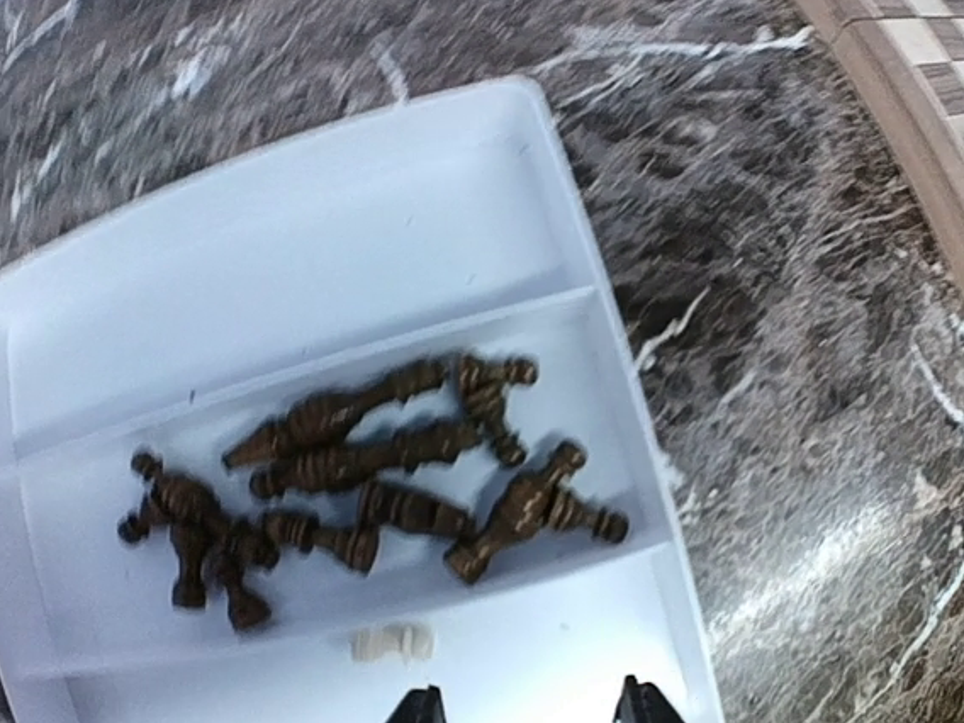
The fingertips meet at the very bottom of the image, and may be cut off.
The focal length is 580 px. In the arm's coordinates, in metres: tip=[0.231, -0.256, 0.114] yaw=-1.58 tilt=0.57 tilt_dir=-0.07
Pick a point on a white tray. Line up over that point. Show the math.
White tray: pixel (360, 246)
Going straight down, the gripper lands at: (519, 606)
Error right in the picture ~ -0.057 m
Error up in the picture ~ 0.129 m
Picture right, in the arm's axes = (cos(yaw), sin(yaw)) = (cos(-1.58), sin(-1.58)) = (-0.009, -1.000)
Picture up, in the arm's axes = (-sin(yaw), cos(yaw)) = (1.000, -0.009)
Move = error right * picture right + error up * picture up = -0.057 * (-0.009, -1.000) + 0.129 * (1.000, -0.009) = (0.130, 0.056) m
New position = tip + move = (0.231, -0.256) + (0.130, 0.056) = (0.361, -0.200) m
Distance to move = sqrt(0.130**2 + 0.056**2) = 0.142 m
Lined up before the move (within 0.02 m)? 0.142 >= 0.02, so no
